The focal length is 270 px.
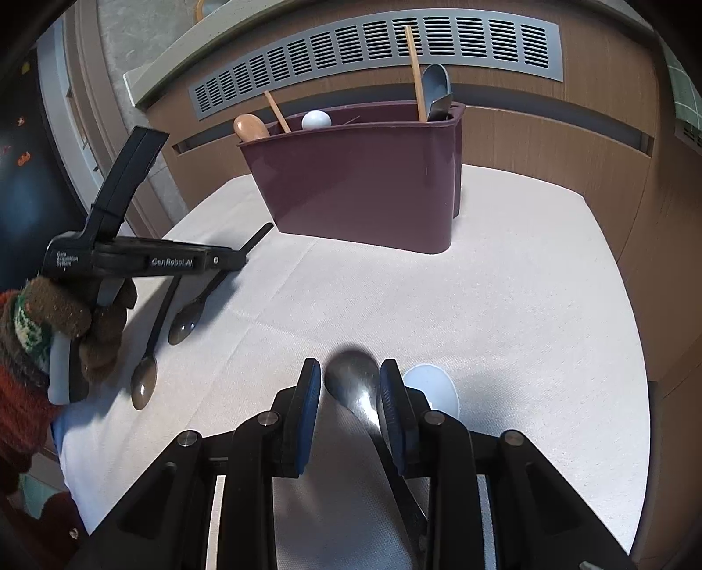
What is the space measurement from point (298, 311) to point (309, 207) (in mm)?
94

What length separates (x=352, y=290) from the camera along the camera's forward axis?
19.4 cm

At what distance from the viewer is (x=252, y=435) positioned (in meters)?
0.069

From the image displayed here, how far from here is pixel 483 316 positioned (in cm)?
15.7

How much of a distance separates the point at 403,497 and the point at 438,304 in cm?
11.9

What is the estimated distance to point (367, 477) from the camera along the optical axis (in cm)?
10.9

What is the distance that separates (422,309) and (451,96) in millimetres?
140

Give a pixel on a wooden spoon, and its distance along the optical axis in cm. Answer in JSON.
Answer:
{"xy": [249, 127], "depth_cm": 20.4}

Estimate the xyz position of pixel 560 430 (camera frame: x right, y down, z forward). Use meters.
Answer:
(0.112, 0.071, 0.097)

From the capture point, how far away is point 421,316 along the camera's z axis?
0.168 metres

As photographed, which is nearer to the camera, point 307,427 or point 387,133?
point 307,427

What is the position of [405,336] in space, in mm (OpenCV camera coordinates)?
(34, 24, 160)

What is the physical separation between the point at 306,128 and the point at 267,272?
12.5 cm

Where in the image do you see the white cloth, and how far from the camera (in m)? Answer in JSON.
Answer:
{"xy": [505, 307], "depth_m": 0.157}

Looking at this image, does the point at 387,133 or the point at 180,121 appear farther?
the point at 180,121

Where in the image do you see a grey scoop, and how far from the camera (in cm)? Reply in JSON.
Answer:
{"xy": [437, 90], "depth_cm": 15.5}

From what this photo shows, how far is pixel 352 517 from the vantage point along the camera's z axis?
0.096m

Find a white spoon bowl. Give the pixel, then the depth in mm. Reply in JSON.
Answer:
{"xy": [435, 386], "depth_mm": 133}

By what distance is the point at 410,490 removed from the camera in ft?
0.329

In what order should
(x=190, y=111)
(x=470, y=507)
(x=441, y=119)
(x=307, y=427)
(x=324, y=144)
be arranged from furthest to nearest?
(x=190, y=111), (x=324, y=144), (x=441, y=119), (x=307, y=427), (x=470, y=507)

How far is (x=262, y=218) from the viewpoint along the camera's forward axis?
305 millimetres

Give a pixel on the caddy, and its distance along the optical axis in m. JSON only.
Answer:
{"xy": [364, 184], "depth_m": 0.180}
